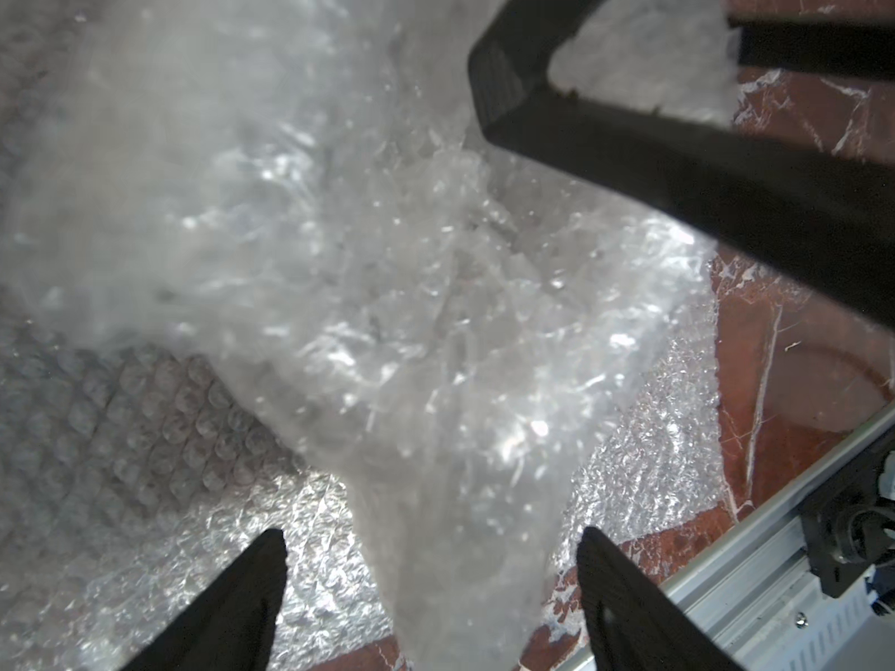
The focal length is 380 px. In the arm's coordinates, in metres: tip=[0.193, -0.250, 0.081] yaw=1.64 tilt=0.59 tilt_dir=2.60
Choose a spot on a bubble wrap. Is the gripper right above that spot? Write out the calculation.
Bubble wrap: pixel (92, 478)
Going straight down, the gripper lands at: (371, 460)
Error right in the image ≈ -0.096 m
Error up in the image ≈ 0.005 m (measured in the arm's xy plane; from this camera angle, the point appears below the landing spot)
Image right, in the arm's axes = (cos(yaw), sin(yaw)) = (cos(1.64), sin(1.64)) = (-0.069, 0.998)
Image up, in the arm's axes = (-sin(yaw), cos(yaw)) = (-0.998, -0.069)
Move = error right * image right + error up * image up = -0.096 * (-0.069, 0.998) + 0.005 * (-0.998, -0.069) = (0.002, -0.096) m
Goal = tip + move = (0.193, -0.250) + (0.002, -0.096) = (0.195, -0.346) m
Distance to move = sqrt(0.002^2 + (-0.096)^2) = 0.096 m
Lined up (within 0.02 m)? 0.096 >= 0.02, so no
